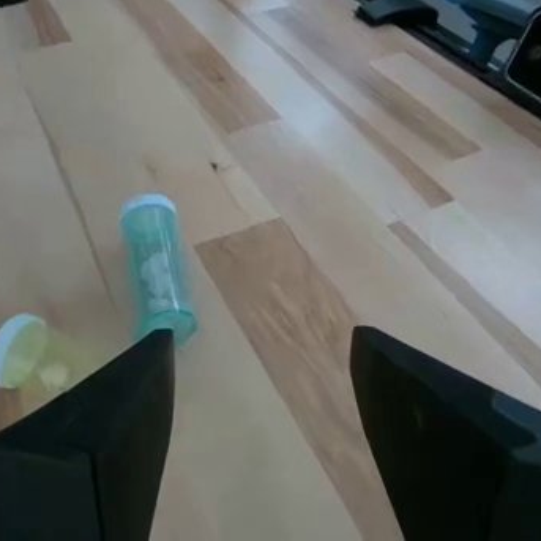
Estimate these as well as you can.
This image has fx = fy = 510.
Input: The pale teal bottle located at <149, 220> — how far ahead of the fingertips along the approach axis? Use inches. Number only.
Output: 4.5
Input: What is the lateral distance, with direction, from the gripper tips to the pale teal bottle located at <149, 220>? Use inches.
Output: 1.6 left
